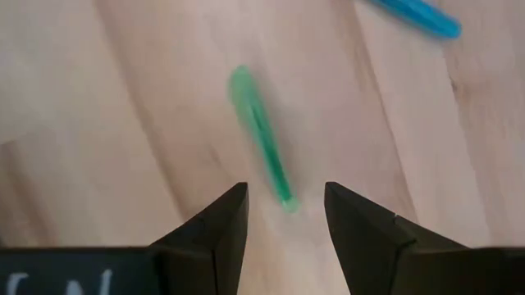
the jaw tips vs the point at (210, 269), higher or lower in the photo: higher
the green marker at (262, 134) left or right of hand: left
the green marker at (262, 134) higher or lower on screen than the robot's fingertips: higher
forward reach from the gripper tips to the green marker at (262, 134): 5.4 cm
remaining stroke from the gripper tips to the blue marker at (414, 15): 7.5 cm
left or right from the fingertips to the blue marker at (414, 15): right
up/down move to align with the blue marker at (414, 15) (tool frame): 7.7 cm up
